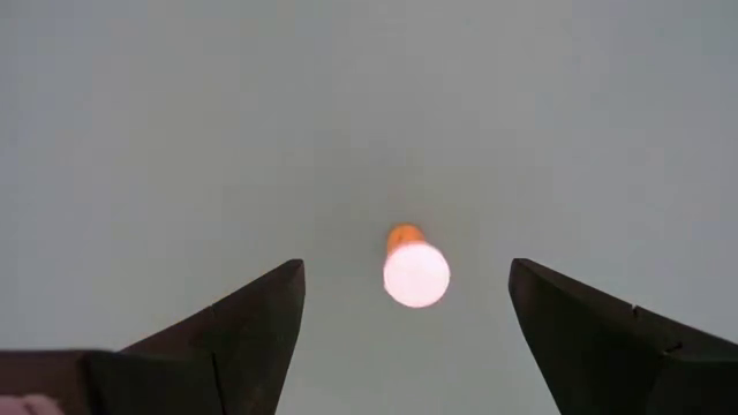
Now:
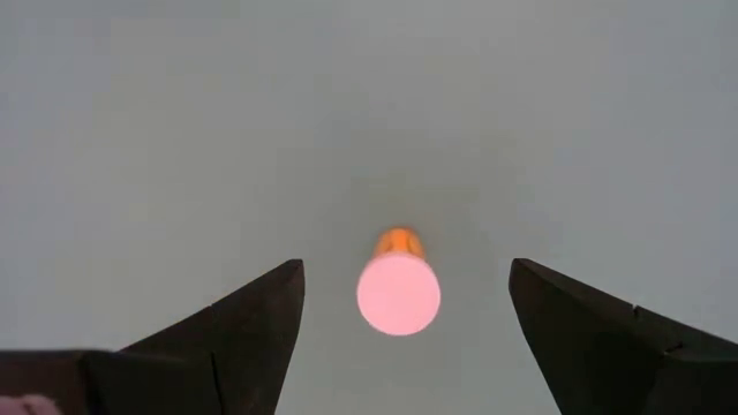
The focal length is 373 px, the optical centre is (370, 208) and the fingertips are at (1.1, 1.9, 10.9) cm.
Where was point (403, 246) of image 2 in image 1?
[412, 238]
